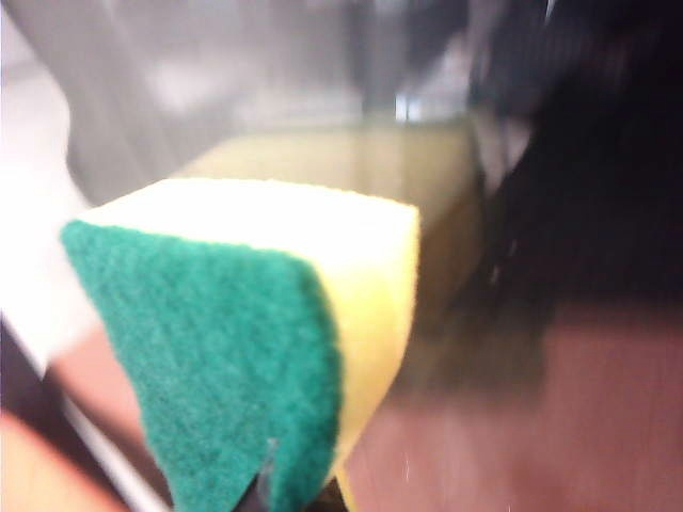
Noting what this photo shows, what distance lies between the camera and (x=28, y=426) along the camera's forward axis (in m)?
0.473

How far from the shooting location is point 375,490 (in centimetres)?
41.6

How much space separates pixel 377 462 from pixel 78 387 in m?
0.318

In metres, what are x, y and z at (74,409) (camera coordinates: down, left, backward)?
(0.155, 0.274, -0.489)

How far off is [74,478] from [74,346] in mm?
170

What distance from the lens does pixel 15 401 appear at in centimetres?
49.7

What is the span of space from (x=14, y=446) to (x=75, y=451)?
2.43 inches

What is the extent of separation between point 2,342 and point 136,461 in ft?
0.814

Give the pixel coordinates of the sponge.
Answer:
(256,340)

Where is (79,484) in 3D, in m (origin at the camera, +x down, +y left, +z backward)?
(0.201, 0.233, -0.423)

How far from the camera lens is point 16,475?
43.1cm

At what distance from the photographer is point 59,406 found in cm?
49.1

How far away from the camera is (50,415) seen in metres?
0.483

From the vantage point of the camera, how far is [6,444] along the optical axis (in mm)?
456

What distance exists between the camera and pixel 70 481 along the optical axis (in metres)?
0.426
